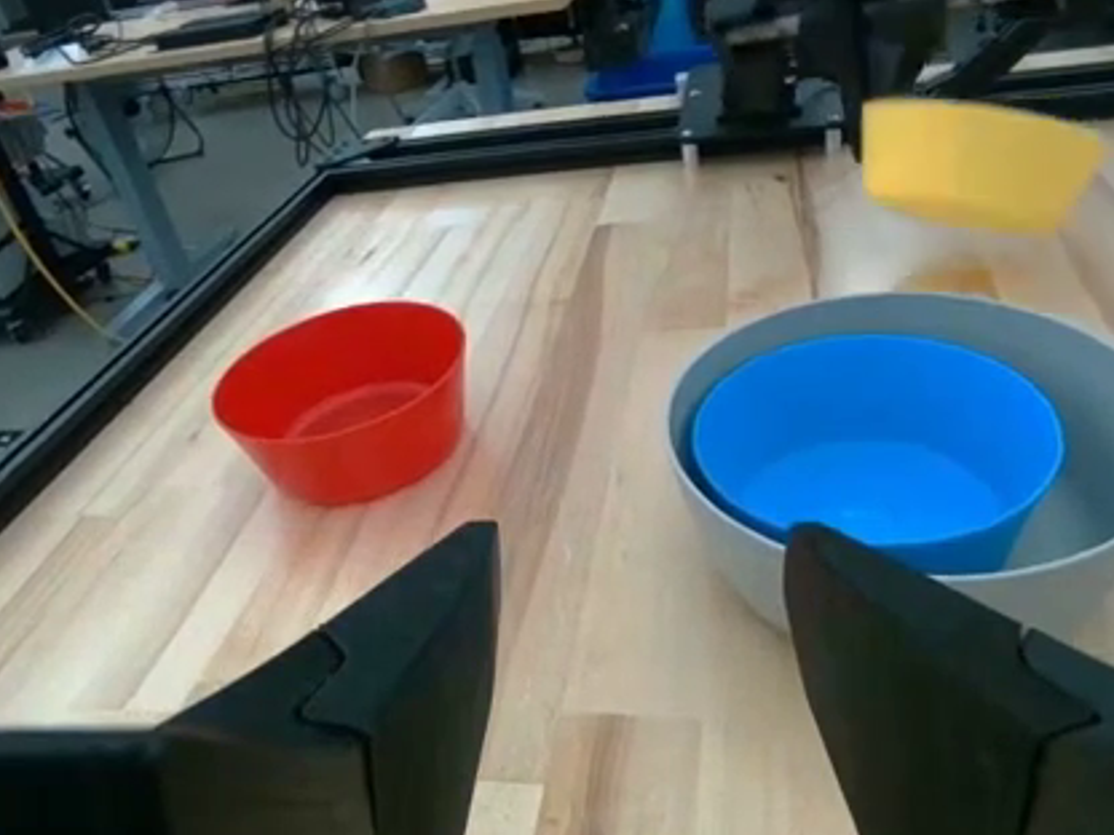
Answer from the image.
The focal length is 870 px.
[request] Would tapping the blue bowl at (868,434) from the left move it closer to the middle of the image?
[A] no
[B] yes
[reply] A
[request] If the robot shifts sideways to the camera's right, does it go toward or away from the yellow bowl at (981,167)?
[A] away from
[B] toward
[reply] B
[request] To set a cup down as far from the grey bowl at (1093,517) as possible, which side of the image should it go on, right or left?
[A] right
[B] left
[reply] B
